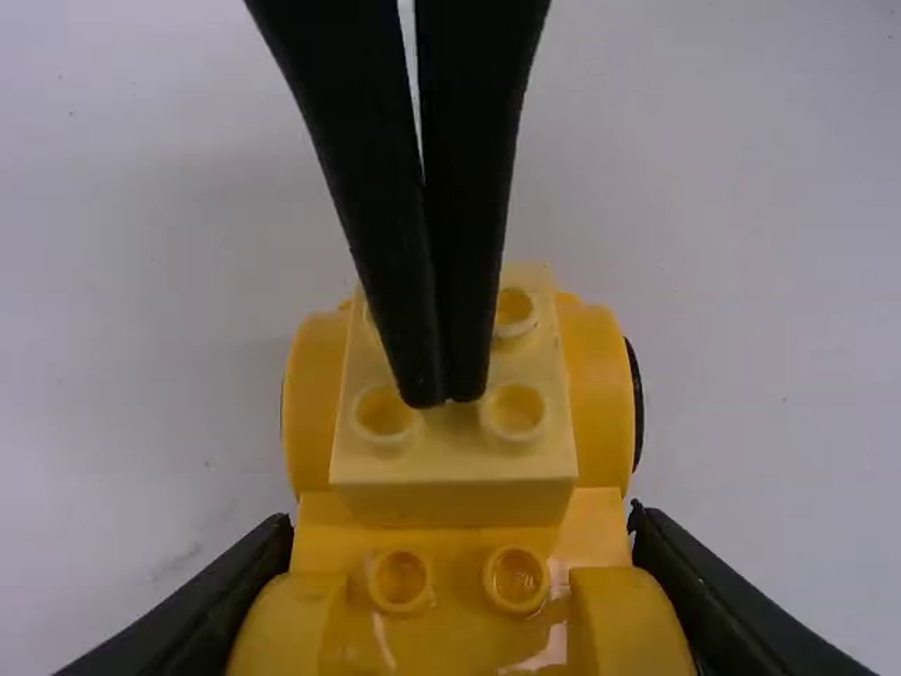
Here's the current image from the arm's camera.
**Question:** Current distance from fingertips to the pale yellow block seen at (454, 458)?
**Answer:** about 28 mm

